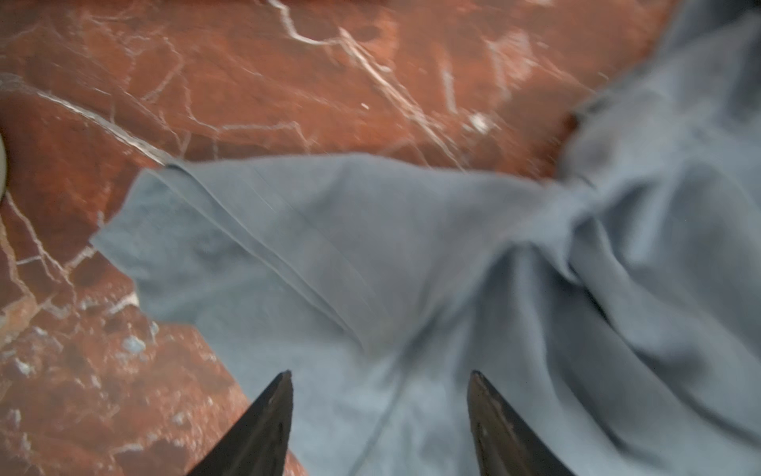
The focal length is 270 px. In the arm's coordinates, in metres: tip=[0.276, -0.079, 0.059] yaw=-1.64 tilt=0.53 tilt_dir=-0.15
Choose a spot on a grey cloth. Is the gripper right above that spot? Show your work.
Grey cloth: at (603, 308)
Going straight down, the gripper lands at: (372, 345)
Gap right in the picture ~ 0.105 m
Gap up in the picture ~ 0.022 m
Picture right, in the arm's axes = (cos(yaw), sin(yaw)) = (cos(-1.64), sin(-1.64)) = (-0.069, -0.998)
Picture up, in the arm's axes = (-sin(yaw), cos(yaw)) = (0.998, -0.069)
Move = gap right * picture right + gap up * picture up = 0.105 * (-0.069, -0.998) + 0.022 * (0.998, -0.069) = (0.015, -0.106) m
Goal = tip + move = (0.276, -0.079) + (0.015, -0.106) = (0.291, -0.185) m
Distance to move = sqrt(0.015**2 + (-0.106)**2) = 0.107 m
Lined up (within 0.02 m)? 0.107 >= 0.02, so no
